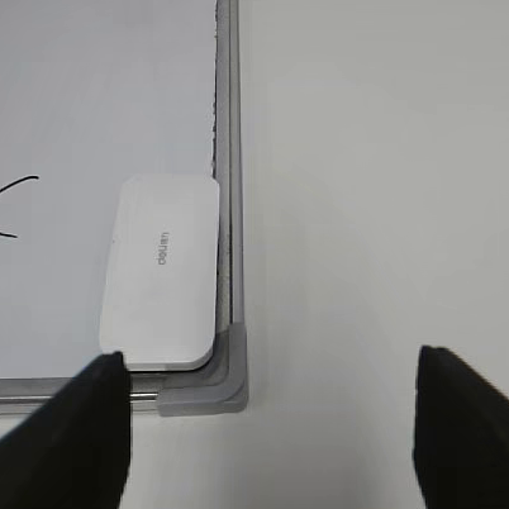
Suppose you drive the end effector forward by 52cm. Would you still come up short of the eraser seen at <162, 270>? no
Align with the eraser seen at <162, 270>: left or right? Left, no doubt.
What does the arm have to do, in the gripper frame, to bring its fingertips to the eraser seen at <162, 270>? Move the gripper 5.8cm left, 7.7cm down and 22.1cm forward.
